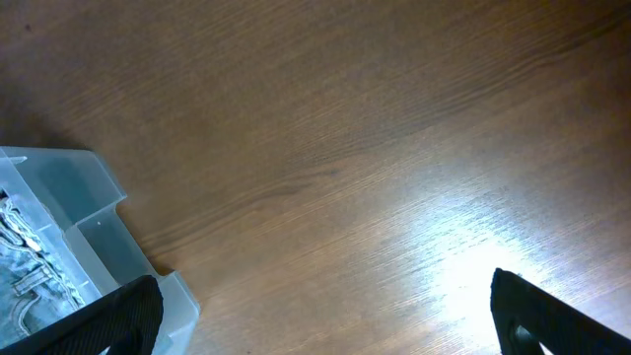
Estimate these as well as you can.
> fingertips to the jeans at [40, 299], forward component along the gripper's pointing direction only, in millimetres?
I'd say 137 millimetres.
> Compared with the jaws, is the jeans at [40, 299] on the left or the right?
Left, that's it.
